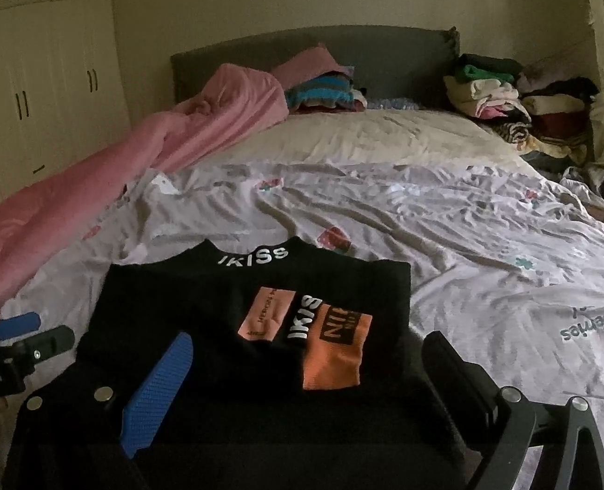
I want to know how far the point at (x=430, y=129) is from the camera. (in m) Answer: 1.033 metres, roughly.
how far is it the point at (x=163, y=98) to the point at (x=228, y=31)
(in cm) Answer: ~84.2 centimetres
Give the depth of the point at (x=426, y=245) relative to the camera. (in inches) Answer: Roughly 14.3 inches.
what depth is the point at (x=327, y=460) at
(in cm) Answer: Roughly 15.7 centimetres from the viewpoint.
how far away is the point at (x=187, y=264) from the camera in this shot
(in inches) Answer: Somewhere near 14.2 inches.
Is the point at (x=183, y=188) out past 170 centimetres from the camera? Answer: no
